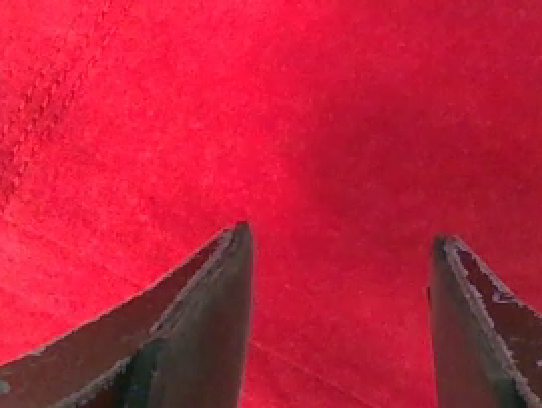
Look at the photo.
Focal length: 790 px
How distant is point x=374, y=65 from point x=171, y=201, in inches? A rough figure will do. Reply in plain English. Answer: Straight-line distance, point x=171, y=201 to point x=374, y=65: 2 in.
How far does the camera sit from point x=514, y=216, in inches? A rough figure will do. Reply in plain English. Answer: Relative to the camera, point x=514, y=216 sits at a depth of 7 in.
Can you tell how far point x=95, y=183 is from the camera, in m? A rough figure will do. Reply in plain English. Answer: Relative to the camera, point x=95, y=183 sits at a depth of 0.18 m.
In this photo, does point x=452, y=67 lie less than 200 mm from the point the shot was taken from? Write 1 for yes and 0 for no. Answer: 1
